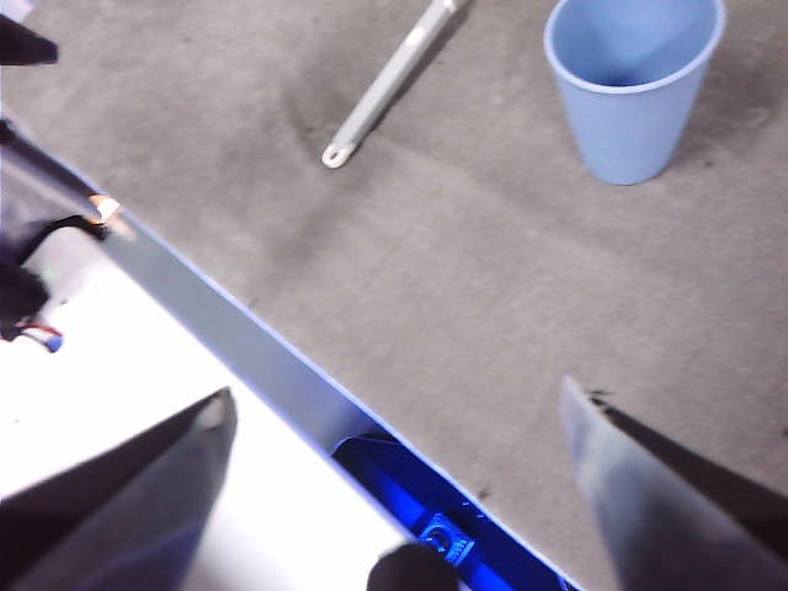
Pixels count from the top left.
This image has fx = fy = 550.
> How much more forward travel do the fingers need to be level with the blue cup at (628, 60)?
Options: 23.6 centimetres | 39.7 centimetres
23.6 centimetres
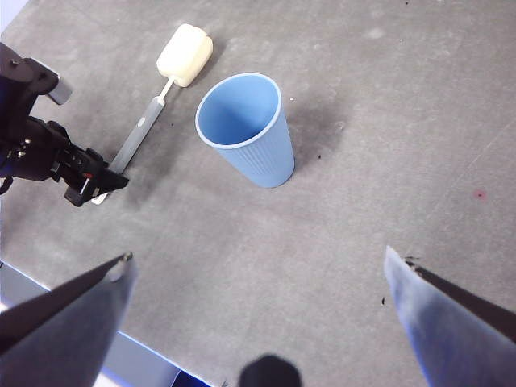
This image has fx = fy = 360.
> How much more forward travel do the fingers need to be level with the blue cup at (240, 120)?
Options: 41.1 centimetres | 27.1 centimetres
27.1 centimetres
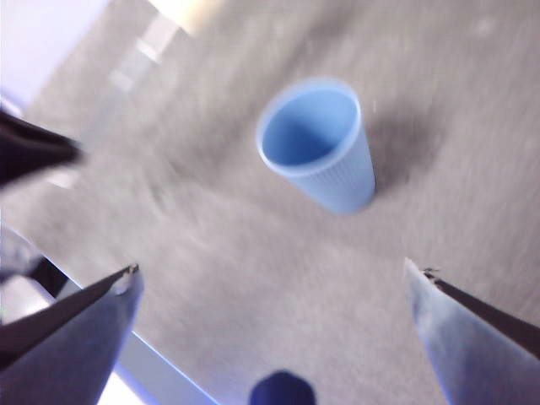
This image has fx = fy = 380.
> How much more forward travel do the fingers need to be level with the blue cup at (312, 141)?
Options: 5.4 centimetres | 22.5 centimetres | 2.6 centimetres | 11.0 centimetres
22.5 centimetres
